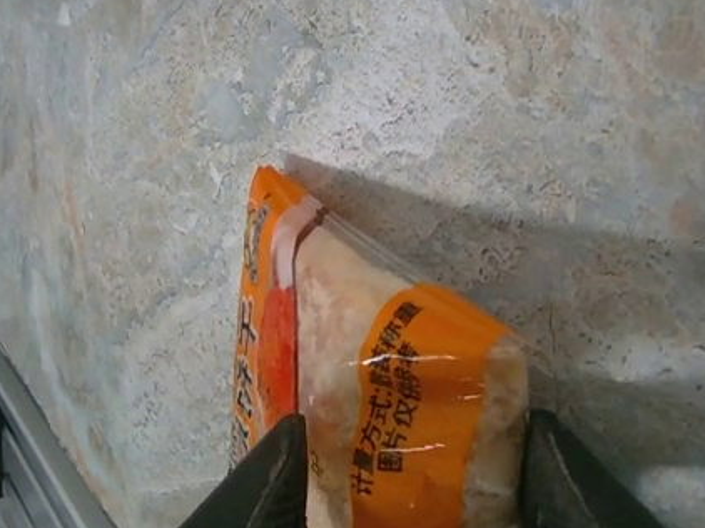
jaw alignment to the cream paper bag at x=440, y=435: 0.3 centimetres to the right, 1.2 centimetres up
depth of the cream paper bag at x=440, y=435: 8.1 centimetres
